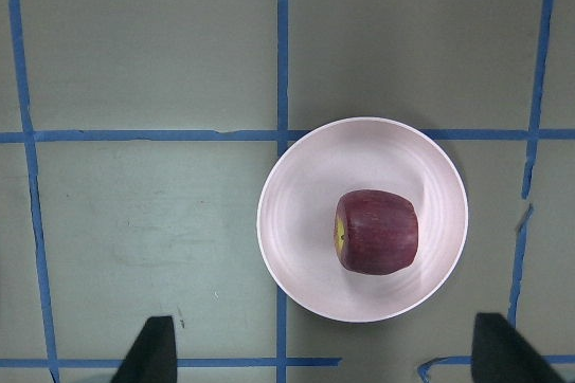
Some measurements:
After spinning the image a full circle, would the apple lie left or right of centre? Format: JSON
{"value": "right"}
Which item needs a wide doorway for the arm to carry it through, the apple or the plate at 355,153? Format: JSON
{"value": "the plate"}
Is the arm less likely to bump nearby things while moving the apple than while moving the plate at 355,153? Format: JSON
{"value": "yes"}
